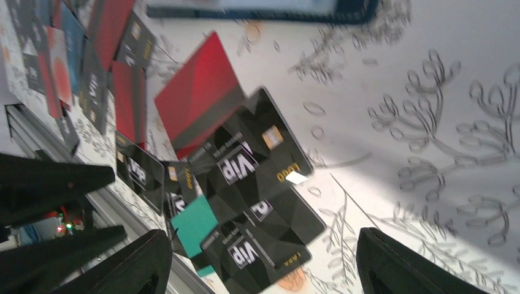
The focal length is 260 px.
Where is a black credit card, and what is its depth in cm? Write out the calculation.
Position in the image: (92, 86)
Opposite edges: (92, 46), (92, 124)
Apparent size = 124 − 46 = 78 px
Real size ≈ 8.2 cm
Depth = focal length × real size ÷ apparent size = 260 × 8.2 ÷ 78 = 27.3 cm
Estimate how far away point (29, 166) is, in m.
0.141
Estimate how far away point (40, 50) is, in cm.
35.2
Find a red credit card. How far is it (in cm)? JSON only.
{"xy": [201, 97], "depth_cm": 17.3}
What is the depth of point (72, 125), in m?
0.333
